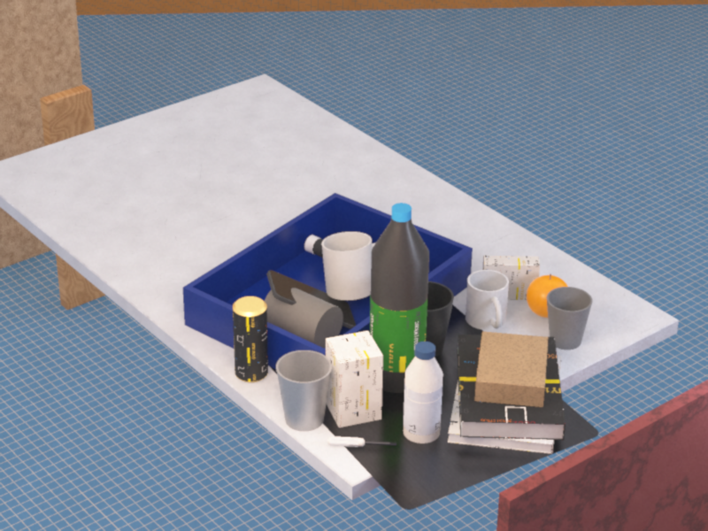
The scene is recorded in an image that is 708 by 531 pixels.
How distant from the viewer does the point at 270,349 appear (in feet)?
8.654

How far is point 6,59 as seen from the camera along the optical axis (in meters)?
4.333

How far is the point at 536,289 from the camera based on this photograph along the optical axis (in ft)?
9.025

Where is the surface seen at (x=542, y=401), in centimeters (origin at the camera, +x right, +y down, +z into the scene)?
(28.2, 20.4, 249.0)

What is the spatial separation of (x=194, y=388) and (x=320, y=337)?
60.78 inches

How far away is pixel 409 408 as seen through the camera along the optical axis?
247.3 cm

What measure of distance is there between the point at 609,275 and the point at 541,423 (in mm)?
2217

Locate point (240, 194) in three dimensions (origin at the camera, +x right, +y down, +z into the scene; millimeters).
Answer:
(-214, -134, 3121)

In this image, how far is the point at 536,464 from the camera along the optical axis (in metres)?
3.927

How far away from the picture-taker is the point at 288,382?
2.461 metres

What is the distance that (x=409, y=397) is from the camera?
8.080 feet

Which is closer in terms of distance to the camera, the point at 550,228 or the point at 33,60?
the point at 33,60

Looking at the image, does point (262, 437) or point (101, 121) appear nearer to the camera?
point (262, 437)

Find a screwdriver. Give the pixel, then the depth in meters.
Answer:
(355,442), 2.480 meters

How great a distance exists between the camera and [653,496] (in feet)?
7.585

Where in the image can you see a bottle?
(398,296)

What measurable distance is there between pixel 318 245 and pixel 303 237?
0.052 metres

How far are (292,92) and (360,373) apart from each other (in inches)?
44.82

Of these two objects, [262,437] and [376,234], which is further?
[262,437]
